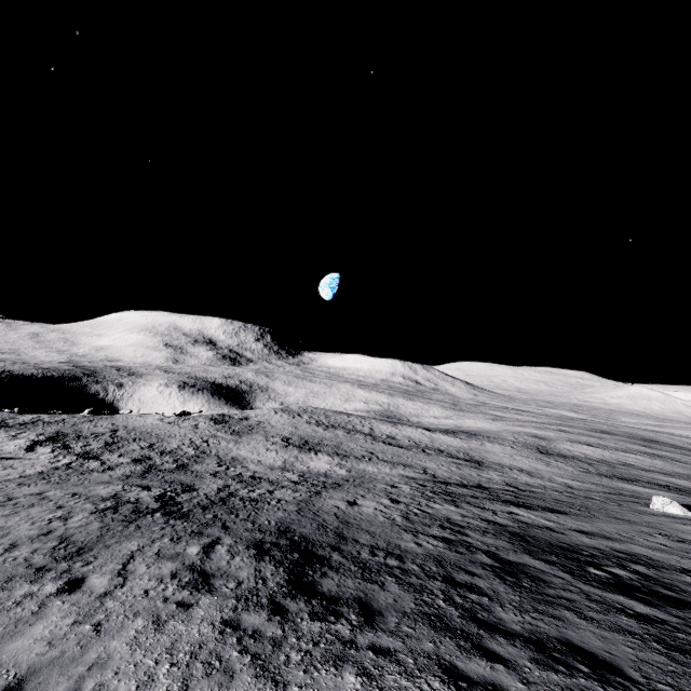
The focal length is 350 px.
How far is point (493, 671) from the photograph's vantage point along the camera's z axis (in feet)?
18.7

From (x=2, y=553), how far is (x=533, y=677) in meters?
12.7

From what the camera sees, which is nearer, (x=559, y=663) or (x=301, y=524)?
(x=559, y=663)

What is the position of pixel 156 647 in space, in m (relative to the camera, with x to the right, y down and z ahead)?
(-3.21, 5.12, 5.86)

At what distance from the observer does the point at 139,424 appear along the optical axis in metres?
42.6

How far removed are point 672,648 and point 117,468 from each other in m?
29.0

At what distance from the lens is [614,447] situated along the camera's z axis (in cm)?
7294

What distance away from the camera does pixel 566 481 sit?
3616cm

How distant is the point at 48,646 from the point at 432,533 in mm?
11845

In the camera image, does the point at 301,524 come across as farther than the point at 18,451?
No

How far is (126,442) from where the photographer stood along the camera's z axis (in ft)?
108

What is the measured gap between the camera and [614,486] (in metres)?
36.1

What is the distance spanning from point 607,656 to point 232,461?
1102 inches

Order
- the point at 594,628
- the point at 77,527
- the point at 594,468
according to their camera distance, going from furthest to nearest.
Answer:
the point at 594,468 → the point at 77,527 → the point at 594,628

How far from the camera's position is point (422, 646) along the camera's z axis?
6.26 m

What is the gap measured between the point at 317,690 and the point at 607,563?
39.1ft

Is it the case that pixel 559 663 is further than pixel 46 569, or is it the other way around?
pixel 46 569

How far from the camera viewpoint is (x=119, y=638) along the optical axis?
237 inches

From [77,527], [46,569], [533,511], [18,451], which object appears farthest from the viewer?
[18,451]

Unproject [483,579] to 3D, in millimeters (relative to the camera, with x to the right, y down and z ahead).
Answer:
(3841, 6522, 9641)

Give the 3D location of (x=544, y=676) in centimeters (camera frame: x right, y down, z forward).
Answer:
(326, 542, 566)

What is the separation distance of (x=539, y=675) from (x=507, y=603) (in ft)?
9.26

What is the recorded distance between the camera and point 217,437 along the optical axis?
40375 millimetres
